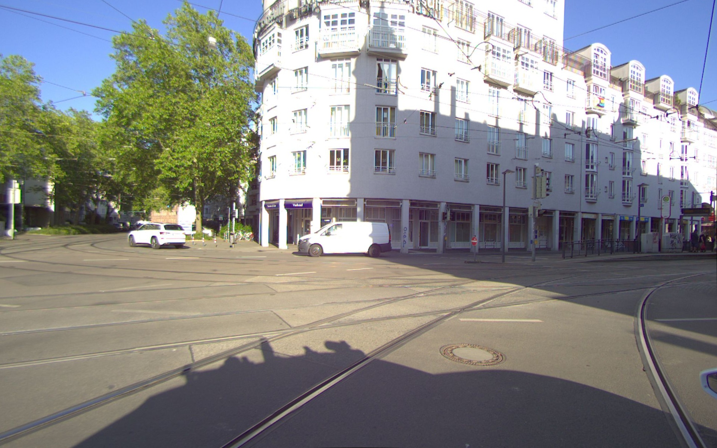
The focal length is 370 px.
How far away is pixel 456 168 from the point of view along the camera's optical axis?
86.6 ft

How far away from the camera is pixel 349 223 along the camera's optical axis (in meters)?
19.7

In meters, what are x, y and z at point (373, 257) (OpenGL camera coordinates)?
(0.43, -1.02, -12.75)

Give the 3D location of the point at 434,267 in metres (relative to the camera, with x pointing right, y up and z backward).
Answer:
(2.09, -1.11, -10.48)

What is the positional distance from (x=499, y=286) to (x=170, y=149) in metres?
32.1

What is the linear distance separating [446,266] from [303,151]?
1706 cm

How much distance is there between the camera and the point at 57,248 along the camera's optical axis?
32.1ft

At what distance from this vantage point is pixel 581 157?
3425cm

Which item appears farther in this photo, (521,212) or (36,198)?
(36,198)

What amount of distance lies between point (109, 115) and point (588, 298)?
32862 millimetres

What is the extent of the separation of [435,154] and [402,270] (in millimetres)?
17354

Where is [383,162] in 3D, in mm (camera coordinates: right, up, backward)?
(1474, 4037, -24220)

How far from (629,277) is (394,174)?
1563 cm

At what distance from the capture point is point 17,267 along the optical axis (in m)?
6.47

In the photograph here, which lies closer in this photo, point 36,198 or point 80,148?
point 80,148

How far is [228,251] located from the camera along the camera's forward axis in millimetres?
11951

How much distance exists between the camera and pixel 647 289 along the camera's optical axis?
8.34m

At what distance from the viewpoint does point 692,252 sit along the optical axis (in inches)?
993

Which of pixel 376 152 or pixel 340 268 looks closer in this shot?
pixel 340 268

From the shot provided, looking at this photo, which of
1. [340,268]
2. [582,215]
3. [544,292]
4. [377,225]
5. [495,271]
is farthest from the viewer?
[582,215]

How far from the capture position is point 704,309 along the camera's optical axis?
6358mm

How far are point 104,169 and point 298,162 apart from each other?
170 ft

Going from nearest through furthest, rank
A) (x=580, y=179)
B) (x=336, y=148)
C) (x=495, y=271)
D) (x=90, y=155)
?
(x=495, y=271) → (x=336, y=148) → (x=580, y=179) → (x=90, y=155)
